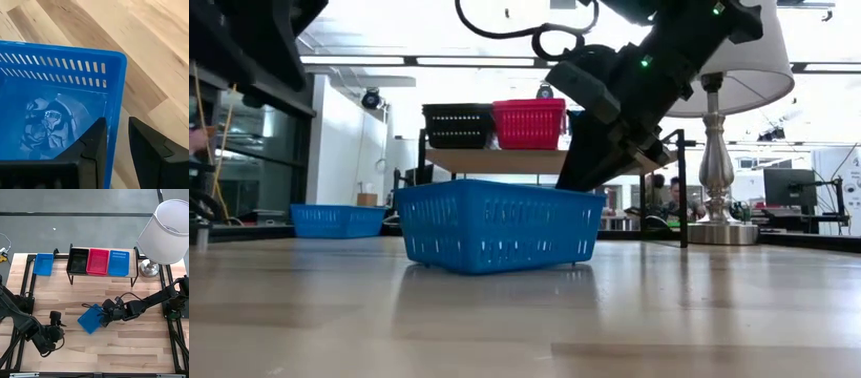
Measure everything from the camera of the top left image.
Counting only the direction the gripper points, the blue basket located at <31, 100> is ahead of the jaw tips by three inches.
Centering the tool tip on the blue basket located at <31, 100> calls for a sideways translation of three inches to the left.
